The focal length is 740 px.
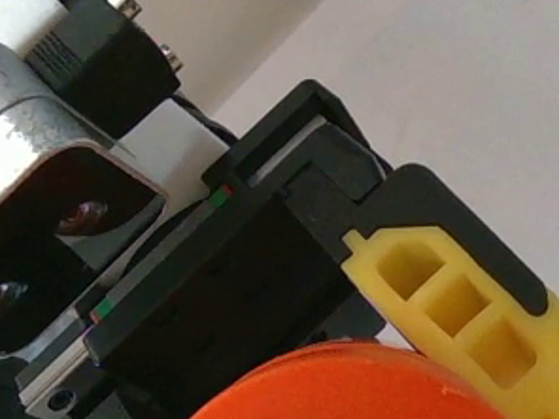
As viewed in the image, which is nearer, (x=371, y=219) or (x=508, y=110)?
(x=371, y=219)

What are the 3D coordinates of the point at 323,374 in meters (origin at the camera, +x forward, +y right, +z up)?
(0.075, 0.005, -0.017)

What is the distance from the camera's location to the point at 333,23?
644 millimetres

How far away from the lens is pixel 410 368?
0.243ft

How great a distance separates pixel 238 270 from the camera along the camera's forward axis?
160 mm

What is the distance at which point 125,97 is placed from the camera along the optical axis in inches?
4.76

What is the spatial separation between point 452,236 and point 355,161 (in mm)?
26

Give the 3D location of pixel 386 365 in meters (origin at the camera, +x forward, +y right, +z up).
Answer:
(0.074, 0.011, -0.016)

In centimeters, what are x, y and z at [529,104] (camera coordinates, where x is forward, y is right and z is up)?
(47.2, 16.2, 6.8)

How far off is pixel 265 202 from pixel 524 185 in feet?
1.084

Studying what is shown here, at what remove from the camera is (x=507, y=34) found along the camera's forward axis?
1.676 feet

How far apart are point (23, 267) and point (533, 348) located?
0.088 meters

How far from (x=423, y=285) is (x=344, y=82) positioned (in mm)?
478

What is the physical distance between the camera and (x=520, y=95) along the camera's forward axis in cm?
47.9

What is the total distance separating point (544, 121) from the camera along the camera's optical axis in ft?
1.502

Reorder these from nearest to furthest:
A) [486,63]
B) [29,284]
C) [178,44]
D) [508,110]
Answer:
[29,284], [508,110], [486,63], [178,44]

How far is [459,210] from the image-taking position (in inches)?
5.46

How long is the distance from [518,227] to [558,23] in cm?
14.9

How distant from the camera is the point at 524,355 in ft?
0.437

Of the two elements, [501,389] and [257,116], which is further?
[257,116]

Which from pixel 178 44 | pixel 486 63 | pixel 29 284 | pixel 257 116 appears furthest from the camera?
pixel 178 44
